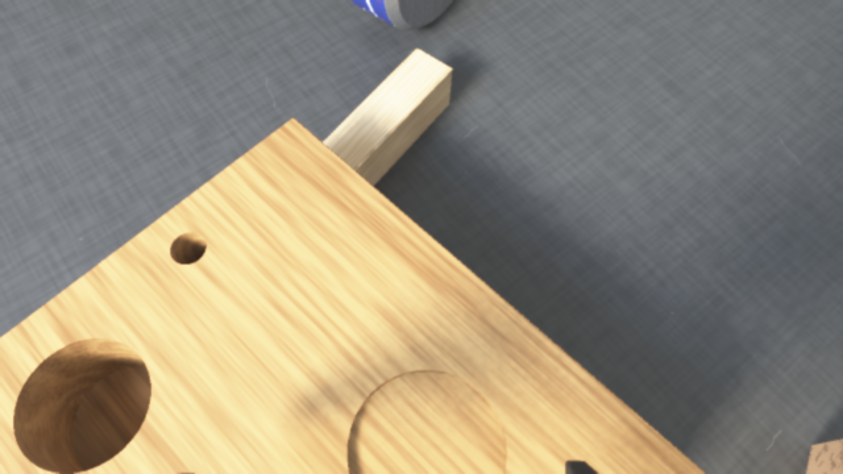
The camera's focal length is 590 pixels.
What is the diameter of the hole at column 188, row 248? 1.2 cm
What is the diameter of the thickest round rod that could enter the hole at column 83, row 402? 3.8 cm
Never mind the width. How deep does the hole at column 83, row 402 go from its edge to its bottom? 3.3 cm
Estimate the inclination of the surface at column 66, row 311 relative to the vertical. 90 deg
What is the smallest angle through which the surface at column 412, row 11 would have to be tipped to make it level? 90 deg
